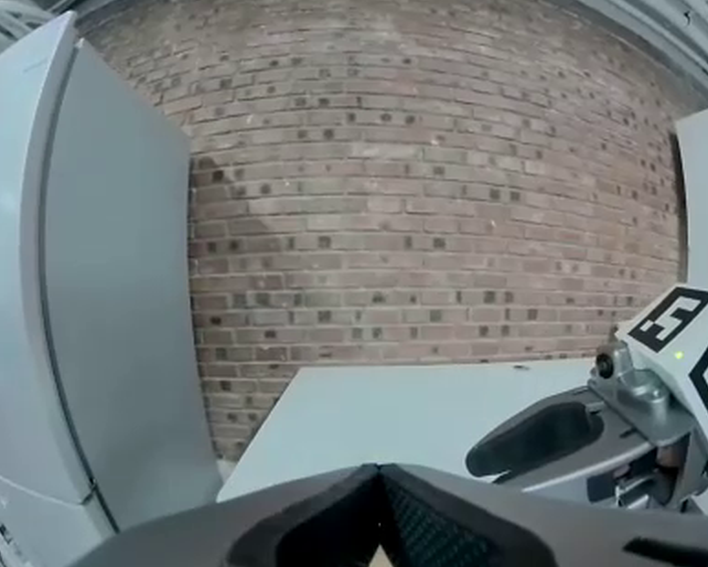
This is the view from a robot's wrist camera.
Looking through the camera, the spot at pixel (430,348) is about 88.3 cm away.
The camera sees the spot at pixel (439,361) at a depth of 88.5 cm.
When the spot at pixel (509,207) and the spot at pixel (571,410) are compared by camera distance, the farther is the spot at pixel (509,207).
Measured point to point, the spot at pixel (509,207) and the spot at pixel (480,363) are 55.8 cm apart.
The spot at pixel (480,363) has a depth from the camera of 88.6 cm.
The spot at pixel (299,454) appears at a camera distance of 41.7 cm.
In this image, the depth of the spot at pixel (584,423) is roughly 13.9 cm.
